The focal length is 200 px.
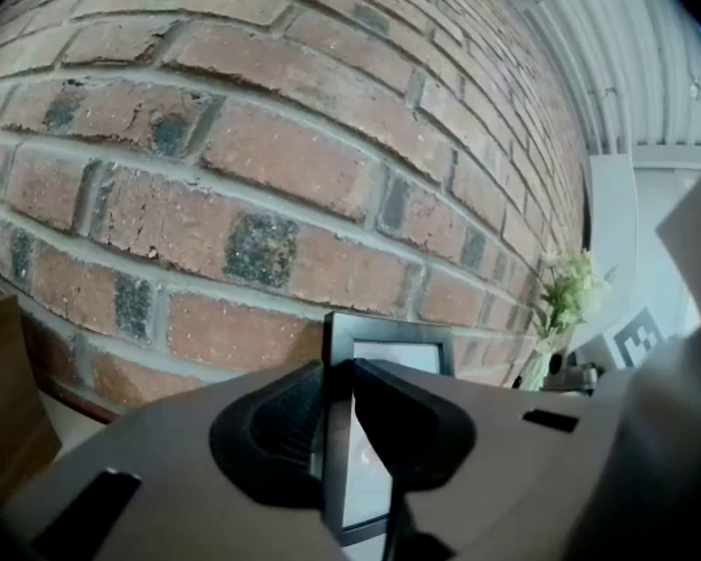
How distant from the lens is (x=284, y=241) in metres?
0.107

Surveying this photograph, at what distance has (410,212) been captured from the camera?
0.141m

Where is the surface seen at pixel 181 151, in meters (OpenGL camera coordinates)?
(-0.091, 0.069, -0.071)

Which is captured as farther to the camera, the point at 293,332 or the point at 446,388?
the point at 293,332

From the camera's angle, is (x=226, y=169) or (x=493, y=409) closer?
(x=493, y=409)

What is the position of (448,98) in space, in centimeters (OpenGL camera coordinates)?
(9.9, 17.6, -13.7)

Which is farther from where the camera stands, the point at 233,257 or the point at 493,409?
the point at 233,257

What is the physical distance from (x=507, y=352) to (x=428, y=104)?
1.291ft

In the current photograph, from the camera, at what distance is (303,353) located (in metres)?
0.126

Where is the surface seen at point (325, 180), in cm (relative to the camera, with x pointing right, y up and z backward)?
(-1.5, 6.1, -11.0)

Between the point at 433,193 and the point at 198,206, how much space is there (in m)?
0.168

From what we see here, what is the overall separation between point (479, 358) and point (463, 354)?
0.169 feet

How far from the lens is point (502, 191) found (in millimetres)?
197

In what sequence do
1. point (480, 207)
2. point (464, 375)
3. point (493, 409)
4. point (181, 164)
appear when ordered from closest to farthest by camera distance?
point (493, 409) < point (181, 164) < point (480, 207) < point (464, 375)

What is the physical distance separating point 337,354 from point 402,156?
0.144 meters

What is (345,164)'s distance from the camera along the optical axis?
0.113m

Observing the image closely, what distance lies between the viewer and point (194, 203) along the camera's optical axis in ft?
0.268

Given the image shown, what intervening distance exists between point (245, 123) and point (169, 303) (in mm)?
112

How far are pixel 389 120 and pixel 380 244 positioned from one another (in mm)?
94

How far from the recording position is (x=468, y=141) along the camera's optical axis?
0.515 feet

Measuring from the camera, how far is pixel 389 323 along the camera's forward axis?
0.124 metres

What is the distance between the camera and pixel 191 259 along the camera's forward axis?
0.286 feet

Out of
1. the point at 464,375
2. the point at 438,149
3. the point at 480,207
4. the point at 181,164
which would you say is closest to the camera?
the point at 181,164
